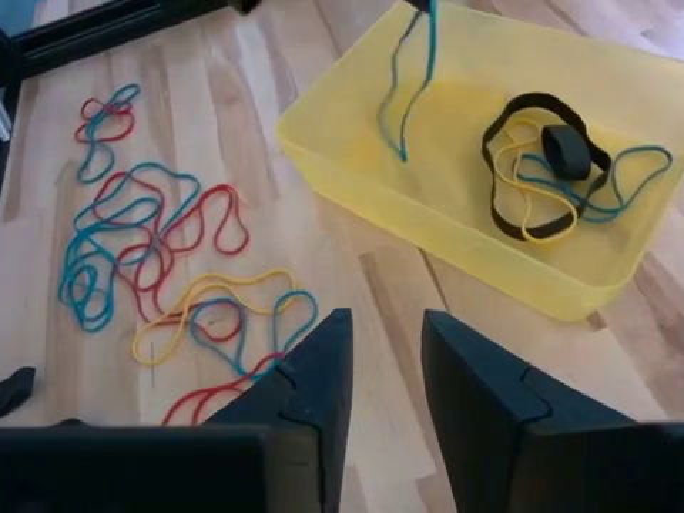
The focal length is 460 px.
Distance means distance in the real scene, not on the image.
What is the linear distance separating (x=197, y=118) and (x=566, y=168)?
0.346 meters

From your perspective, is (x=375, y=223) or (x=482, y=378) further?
(x=375, y=223)

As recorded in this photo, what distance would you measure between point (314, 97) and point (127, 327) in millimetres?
227

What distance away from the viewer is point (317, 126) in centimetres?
37.2

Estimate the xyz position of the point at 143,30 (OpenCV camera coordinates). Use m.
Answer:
(-0.246, -0.280, 0.574)

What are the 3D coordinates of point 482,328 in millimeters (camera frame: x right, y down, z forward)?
(91, 47, 300)

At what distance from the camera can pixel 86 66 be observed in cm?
56.7

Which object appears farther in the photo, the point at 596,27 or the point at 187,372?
the point at 596,27

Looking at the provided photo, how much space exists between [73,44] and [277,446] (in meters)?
0.681

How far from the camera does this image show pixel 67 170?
0.469m

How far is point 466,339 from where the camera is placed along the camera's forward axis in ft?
0.286

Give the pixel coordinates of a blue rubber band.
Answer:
(405, 79)

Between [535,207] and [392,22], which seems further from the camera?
[392,22]

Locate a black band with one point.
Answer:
[523,157]

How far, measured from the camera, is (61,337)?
36.5cm

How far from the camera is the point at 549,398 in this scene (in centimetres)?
6.6

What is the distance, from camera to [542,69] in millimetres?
362

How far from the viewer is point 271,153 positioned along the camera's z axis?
42.3cm

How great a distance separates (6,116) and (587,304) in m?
0.615
